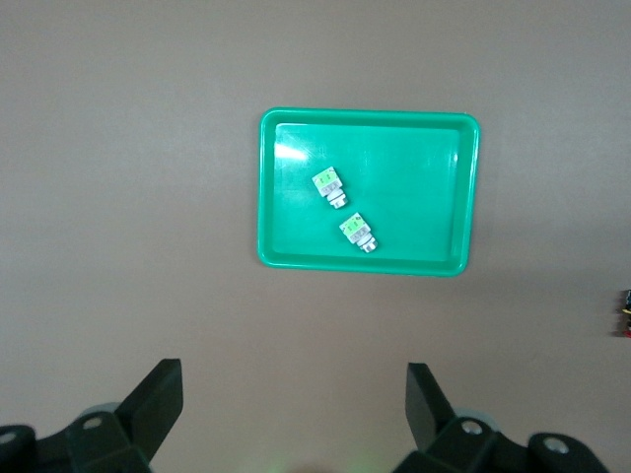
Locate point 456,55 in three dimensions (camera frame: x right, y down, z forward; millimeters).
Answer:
(212, -283, 580)

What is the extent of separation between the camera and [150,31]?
1.966 feet

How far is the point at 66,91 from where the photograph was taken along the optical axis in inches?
24.47

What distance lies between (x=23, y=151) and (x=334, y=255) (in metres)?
0.56

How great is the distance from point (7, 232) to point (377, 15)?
0.72 metres

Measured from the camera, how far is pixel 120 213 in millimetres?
650

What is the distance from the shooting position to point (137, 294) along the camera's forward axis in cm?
67.2

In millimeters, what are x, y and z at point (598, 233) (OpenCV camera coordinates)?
(453, -12, 612)

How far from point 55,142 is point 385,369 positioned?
68.2 centimetres

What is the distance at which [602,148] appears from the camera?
59.1 centimetres

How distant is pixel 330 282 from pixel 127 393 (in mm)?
436

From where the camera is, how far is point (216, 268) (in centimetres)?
65.7

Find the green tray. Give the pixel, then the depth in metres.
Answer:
[423, 196], 0.618 metres

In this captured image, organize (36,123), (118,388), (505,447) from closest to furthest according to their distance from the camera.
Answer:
(505,447) → (36,123) → (118,388)

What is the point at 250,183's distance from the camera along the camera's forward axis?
630mm

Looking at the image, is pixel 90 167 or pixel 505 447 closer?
pixel 505 447

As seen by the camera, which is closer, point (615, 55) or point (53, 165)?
point (615, 55)

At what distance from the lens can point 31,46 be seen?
613 mm
